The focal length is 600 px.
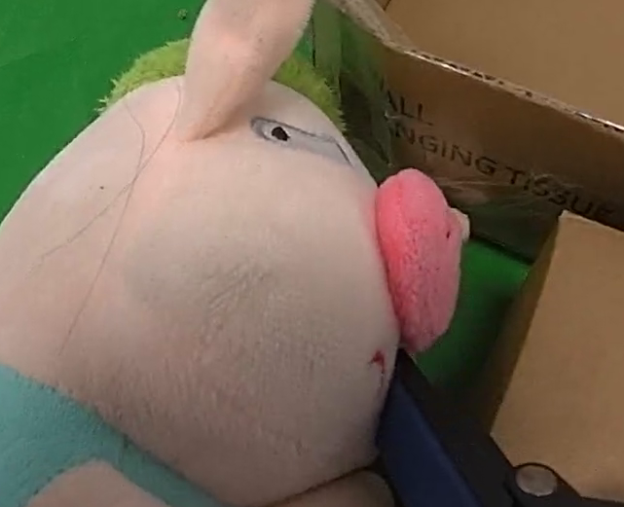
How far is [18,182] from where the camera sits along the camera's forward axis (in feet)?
0.73

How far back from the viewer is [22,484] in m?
0.08

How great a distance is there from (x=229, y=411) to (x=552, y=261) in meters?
0.07

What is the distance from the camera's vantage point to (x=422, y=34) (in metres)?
0.21

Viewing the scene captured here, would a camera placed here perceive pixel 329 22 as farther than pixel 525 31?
No

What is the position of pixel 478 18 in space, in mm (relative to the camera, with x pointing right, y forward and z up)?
(67, 211, 86)

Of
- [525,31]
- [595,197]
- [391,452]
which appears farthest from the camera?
[525,31]

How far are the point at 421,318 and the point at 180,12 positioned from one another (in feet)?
0.67

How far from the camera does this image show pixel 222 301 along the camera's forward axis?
9.2 cm

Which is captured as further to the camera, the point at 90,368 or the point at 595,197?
the point at 595,197

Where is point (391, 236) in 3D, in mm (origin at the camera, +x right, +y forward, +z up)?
(14, 108, 3)

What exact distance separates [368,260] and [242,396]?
32 mm

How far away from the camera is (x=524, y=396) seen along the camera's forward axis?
0.361ft

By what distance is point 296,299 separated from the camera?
3.80 inches

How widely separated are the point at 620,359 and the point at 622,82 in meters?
0.13

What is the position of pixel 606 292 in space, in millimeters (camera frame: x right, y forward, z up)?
(63, 116, -9)

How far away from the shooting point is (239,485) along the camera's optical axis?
0.318ft

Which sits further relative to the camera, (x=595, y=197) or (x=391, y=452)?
(x=595, y=197)

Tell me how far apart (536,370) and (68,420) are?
0.09 meters

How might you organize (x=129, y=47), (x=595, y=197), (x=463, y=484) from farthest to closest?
(x=129, y=47)
(x=595, y=197)
(x=463, y=484)

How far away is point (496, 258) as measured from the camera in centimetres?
18.0

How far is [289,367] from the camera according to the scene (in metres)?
0.10

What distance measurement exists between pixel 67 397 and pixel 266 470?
35 mm
